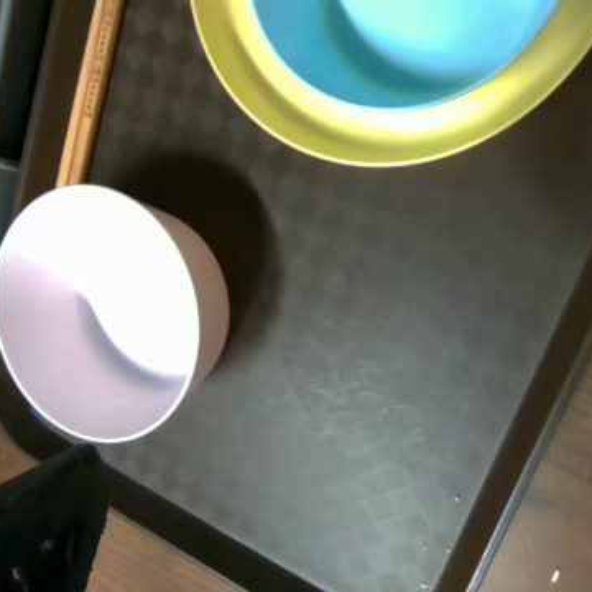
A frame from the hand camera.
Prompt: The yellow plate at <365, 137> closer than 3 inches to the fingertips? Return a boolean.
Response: false

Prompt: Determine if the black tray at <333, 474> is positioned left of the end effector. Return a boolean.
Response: true

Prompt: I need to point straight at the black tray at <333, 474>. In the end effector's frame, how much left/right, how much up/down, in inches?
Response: left by 0.5 inches, down by 4.9 inches

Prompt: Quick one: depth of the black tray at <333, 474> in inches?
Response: around 10.6 inches

